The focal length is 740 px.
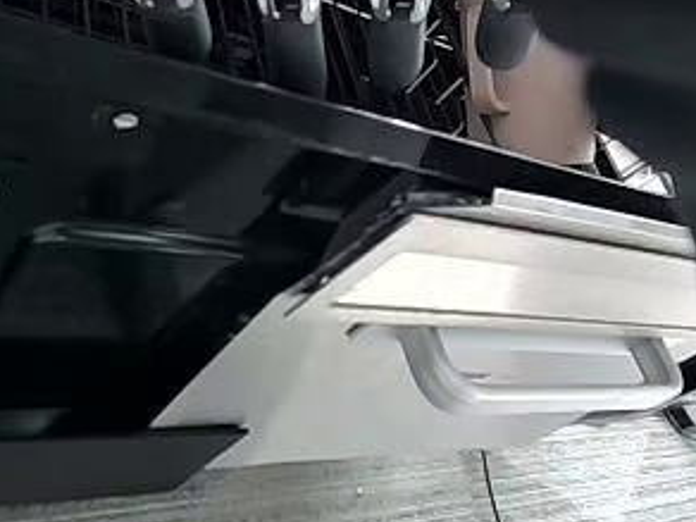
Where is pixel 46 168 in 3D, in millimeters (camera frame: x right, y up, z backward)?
(-73, 23, -185)

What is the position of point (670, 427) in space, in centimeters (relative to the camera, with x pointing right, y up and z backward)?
(51.3, -26.3, -118.4)

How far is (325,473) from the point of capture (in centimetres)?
79.9

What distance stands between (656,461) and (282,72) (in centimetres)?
112.1

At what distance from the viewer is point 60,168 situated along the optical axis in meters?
0.186

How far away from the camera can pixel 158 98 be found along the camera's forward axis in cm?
16.7

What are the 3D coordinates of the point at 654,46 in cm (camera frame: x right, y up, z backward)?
(2.7, 1.9, -6.2)

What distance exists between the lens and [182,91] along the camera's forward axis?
167 millimetres

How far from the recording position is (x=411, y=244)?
0.745 feet

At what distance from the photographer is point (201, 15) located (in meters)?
0.156

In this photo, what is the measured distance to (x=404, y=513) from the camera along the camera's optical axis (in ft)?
2.729

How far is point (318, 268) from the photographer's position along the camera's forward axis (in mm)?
247

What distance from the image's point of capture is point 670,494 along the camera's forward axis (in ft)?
3.636

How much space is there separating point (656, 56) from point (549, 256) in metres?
0.197

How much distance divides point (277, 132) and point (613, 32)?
0.127 metres

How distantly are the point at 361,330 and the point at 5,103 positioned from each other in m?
0.167

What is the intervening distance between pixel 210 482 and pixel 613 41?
71.3 cm
